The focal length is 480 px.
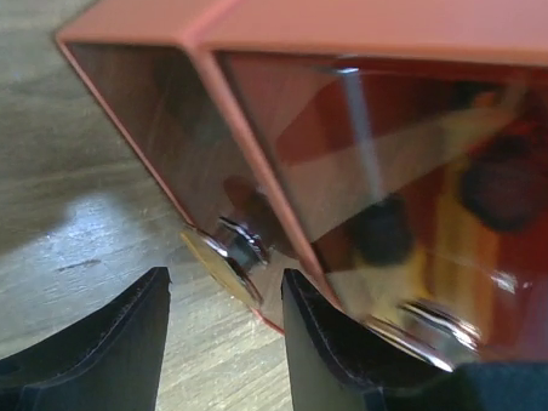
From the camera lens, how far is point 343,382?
63mm

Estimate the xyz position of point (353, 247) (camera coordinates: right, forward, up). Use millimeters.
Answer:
(19, 118, -10)

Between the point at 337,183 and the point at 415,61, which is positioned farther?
the point at 337,183

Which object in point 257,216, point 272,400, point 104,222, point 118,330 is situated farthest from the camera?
point 272,400

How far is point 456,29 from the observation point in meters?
0.071

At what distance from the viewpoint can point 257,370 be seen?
0.847 ft

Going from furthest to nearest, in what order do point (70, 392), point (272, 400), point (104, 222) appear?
point (272, 400) > point (104, 222) > point (70, 392)

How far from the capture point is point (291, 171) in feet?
0.367

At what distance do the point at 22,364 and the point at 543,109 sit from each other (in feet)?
0.275

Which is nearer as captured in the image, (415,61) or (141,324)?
(415,61)

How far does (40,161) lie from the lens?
0.485ft

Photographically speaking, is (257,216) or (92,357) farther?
(257,216)

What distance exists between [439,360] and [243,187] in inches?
2.59

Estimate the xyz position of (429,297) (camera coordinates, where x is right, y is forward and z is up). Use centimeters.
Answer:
(3.5, 11.0, -2.1)

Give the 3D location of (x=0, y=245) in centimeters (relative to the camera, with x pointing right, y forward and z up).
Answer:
(-8.8, 14.6, -1.3)

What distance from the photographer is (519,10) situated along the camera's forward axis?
0.069 metres

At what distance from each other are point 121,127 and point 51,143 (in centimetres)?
2.4

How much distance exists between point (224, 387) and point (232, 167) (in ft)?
0.518

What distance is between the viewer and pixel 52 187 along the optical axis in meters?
0.153

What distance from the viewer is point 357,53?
7.7cm

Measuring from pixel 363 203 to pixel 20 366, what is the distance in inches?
2.83

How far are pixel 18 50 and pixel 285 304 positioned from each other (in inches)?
4.19

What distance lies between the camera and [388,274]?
0.116 meters
